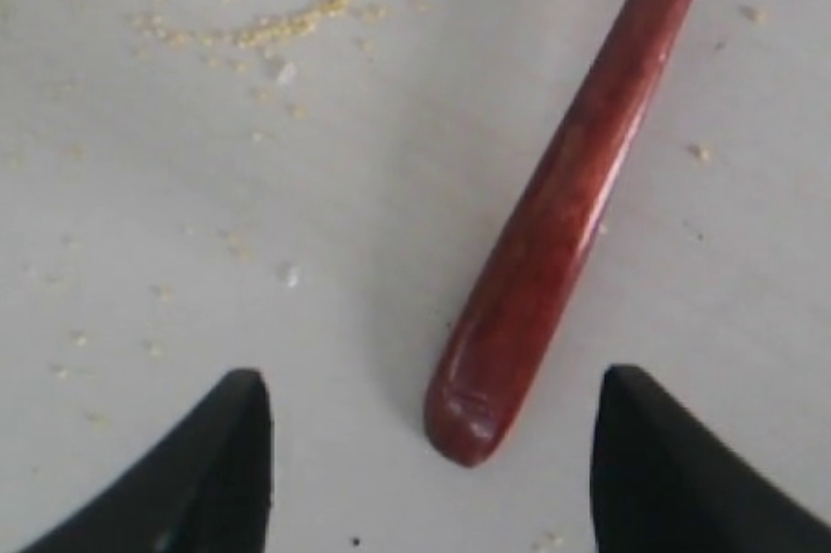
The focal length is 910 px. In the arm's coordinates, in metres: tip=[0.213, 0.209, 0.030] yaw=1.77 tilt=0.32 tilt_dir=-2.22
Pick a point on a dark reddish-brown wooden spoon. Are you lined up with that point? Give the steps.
Dark reddish-brown wooden spoon: at (483, 378)
Where the gripper would land: (471, 361)
Offset right in the picture ~ 0.002 m
Offset up in the picture ~ -0.004 m
Picture right, in the arm's axes = (cos(yaw), sin(yaw)) = (cos(1.77), sin(1.77)) = (-0.198, 0.980)
Picture up, in the arm's axes = (-sin(yaw), cos(yaw)) = (-0.980, -0.198)
Move = offset right * picture right + offset up * picture up = 0.002 * (-0.198, 0.980) + (-0.004) * (-0.980, -0.198) = (0.004, 0.003) m
New position = tip + move = (0.213, 0.209) + (0.004, 0.003) = (0.217, 0.212) m
Distance to move = sqrt(0.004**2 + 0.003**2) = 0.005 m
Lined up (within 0.02 m)? 0.005 < 0.02, so yes
